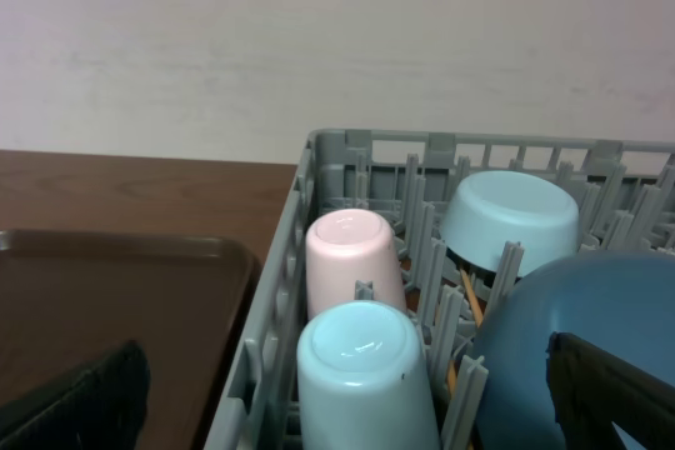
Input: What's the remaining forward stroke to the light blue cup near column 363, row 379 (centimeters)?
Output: About 5.3 centimeters
